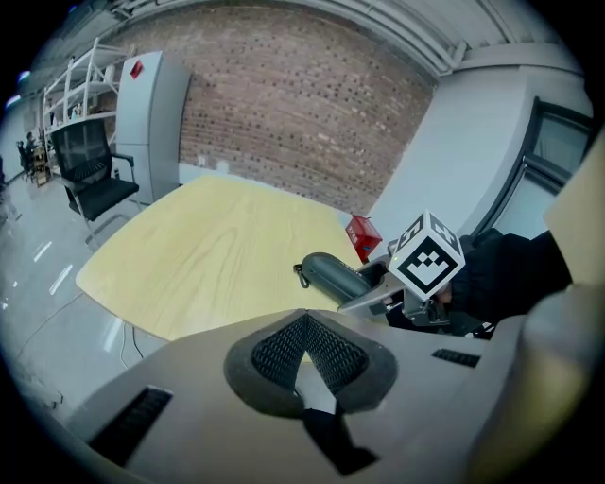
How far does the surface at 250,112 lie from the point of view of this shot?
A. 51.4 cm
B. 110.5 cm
B
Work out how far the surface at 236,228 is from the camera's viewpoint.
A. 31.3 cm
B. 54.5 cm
A
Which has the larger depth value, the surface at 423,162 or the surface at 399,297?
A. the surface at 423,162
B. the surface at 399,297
A
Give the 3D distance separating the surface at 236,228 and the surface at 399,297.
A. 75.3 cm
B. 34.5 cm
B
